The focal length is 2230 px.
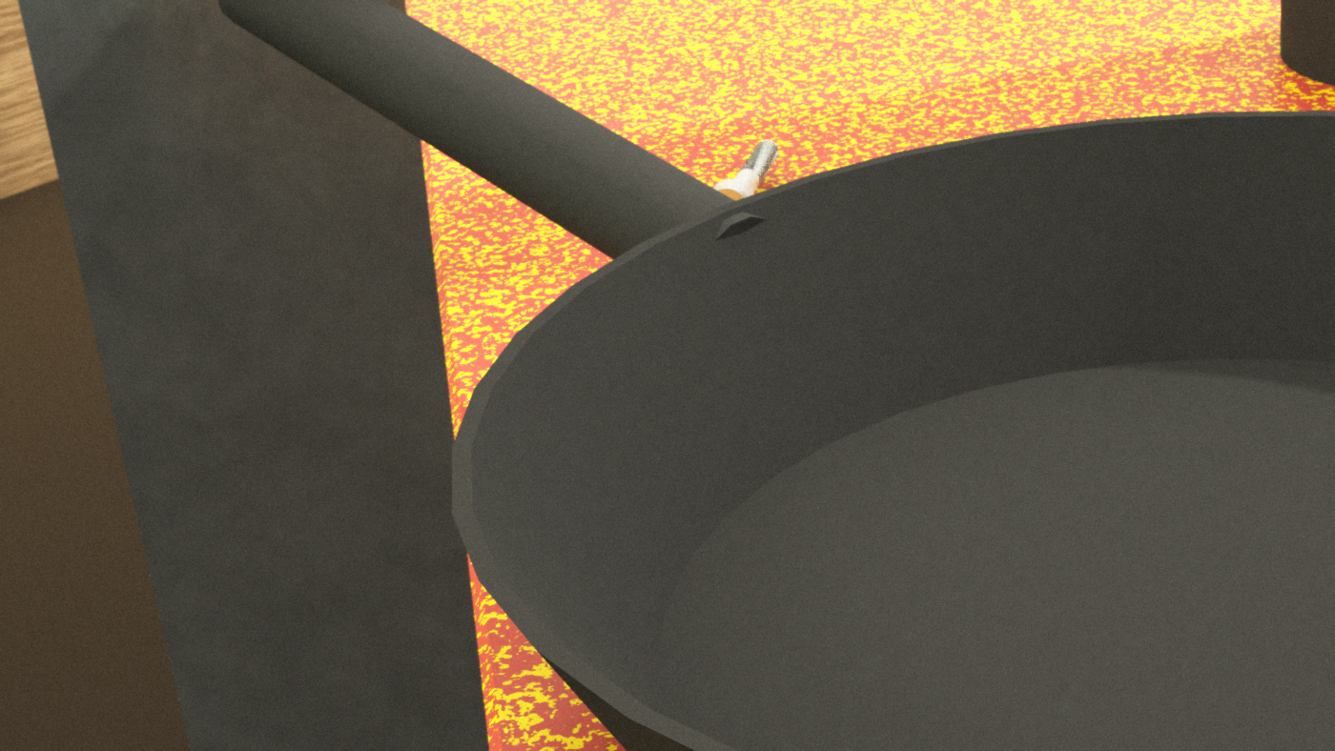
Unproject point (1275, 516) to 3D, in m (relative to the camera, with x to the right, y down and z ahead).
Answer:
(0.102, 0.024, 0.376)

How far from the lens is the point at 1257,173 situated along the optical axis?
0.434 meters

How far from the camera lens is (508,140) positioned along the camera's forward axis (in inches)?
17.78

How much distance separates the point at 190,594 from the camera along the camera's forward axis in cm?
153.2

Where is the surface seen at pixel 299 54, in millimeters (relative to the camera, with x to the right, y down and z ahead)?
(-83, -72, 504)

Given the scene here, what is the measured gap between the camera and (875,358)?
1.395 feet

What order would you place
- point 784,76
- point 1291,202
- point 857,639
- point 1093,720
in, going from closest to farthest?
point 1093,720 → point 857,639 → point 1291,202 → point 784,76

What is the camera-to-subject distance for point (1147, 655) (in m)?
0.342

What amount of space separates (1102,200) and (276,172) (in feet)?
3.413

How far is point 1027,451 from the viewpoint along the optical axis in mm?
406

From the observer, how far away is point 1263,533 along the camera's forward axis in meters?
0.371

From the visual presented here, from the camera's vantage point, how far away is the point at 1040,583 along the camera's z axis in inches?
14.33

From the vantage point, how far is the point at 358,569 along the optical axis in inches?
60.70

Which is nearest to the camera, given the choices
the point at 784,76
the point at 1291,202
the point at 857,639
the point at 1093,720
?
the point at 1093,720

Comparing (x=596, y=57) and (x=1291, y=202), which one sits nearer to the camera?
(x=1291, y=202)

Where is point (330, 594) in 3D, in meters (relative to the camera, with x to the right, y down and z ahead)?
(-0.234, 0.152, 1.547)

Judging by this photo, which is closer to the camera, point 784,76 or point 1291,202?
point 1291,202

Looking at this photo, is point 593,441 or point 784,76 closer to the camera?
point 593,441

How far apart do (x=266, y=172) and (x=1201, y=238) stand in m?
1.051

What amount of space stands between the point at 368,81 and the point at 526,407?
14.6 cm

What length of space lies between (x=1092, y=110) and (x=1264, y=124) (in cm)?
15.0

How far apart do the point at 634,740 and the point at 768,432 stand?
135 mm

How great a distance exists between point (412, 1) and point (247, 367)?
29.64 inches
